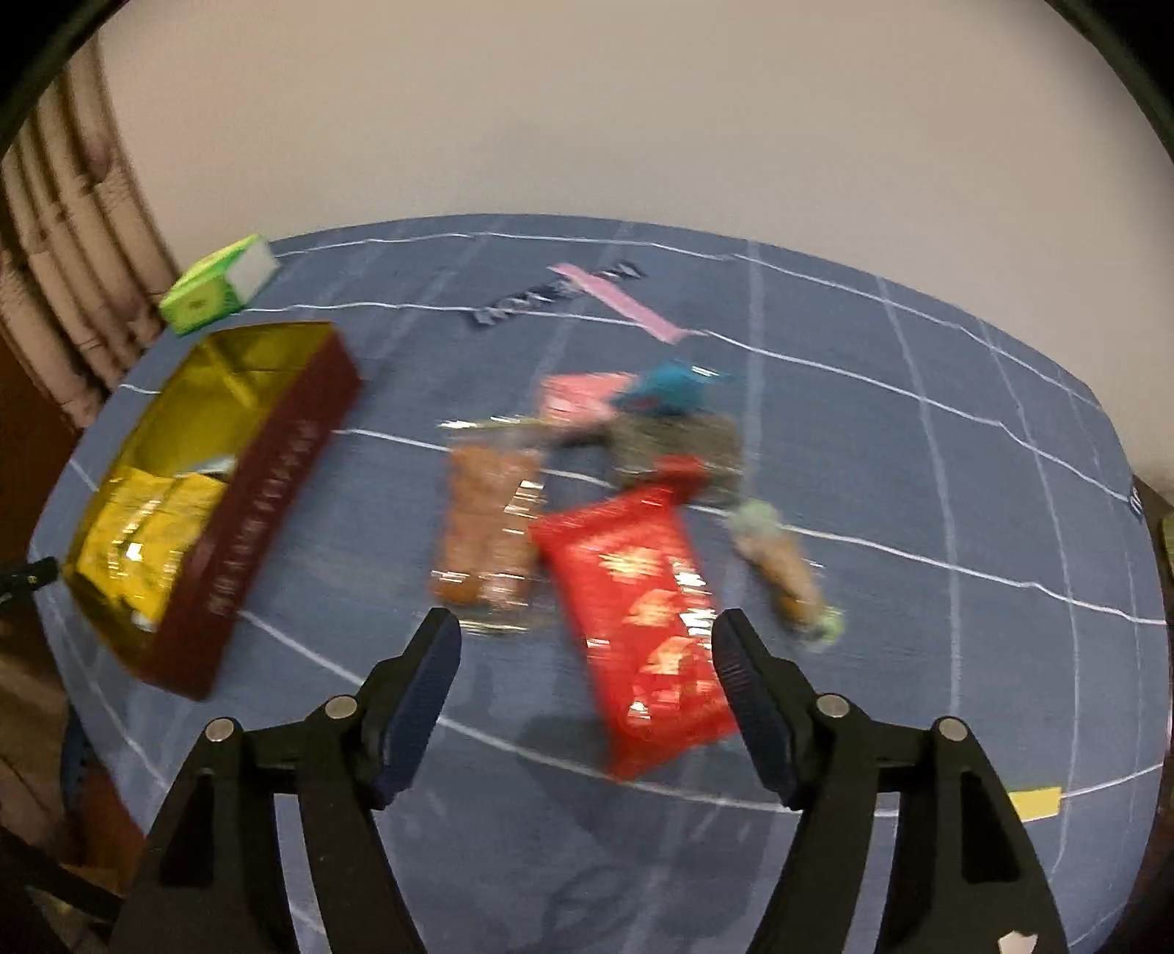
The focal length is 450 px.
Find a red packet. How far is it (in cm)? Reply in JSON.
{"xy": [633, 591], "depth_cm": 16.9}
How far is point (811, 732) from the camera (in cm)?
6.5
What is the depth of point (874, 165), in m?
0.24
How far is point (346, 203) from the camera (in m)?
0.42
